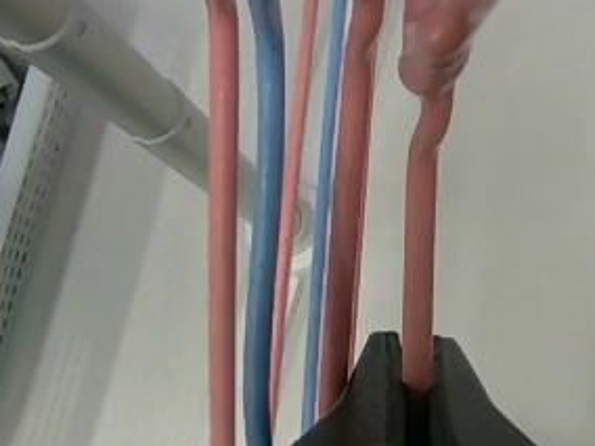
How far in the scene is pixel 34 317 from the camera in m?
0.557

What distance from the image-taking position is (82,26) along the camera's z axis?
0.213m

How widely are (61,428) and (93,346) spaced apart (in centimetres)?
5.4

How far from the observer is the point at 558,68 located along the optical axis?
51.8 cm

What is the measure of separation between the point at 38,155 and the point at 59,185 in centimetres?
6.5

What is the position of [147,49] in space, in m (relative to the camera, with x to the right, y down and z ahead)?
(-0.099, -0.118, 0.581)

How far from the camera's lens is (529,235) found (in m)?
0.500

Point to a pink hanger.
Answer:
(424, 195)

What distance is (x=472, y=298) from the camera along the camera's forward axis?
1.640 ft

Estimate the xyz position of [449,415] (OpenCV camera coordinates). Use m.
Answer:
(0.018, 0.023, 0.098)

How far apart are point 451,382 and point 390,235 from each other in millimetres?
409

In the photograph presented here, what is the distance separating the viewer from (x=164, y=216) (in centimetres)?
55.3

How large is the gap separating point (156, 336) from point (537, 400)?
0.242 metres

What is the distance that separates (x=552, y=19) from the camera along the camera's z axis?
526 millimetres

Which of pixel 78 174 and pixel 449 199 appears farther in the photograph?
pixel 78 174

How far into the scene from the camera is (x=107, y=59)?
0.230 m
